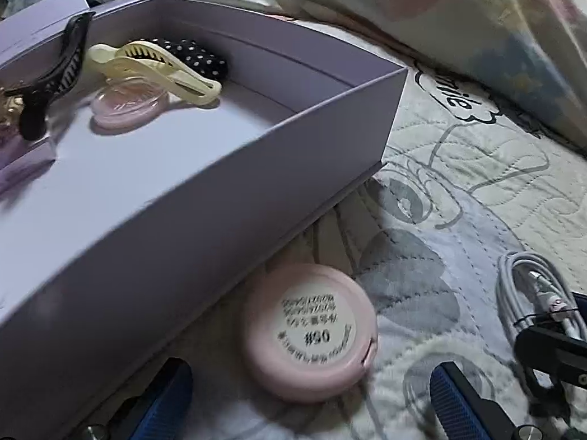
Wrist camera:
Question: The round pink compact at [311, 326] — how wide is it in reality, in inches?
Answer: 1.8 in.

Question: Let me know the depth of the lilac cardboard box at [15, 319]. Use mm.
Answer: 54 mm.

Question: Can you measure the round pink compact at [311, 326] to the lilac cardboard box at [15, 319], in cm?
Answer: 8.8 cm.

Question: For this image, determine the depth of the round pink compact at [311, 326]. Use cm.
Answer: 11.3 cm.

